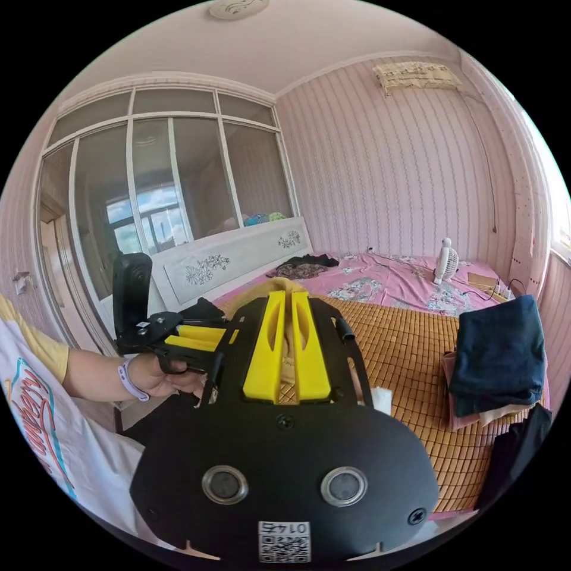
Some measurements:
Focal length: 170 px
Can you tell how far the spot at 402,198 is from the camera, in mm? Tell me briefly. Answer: In this image, the depth of the spot at 402,198 is roughly 1407 millimetres.
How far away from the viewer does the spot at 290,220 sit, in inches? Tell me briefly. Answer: The z-distance from the camera to the spot at 290,220 is 85.1 inches.
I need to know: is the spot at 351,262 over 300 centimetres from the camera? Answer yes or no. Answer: No
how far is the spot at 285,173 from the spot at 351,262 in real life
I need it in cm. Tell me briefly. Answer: Straight-line distance, the spot at 351,262 to the spot at 285,173: 163.1 centimetres.
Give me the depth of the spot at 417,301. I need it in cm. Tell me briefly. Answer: The spot at 417,301 is at a depth of 83.1 centimetres.
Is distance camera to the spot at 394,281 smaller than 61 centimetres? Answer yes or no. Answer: No
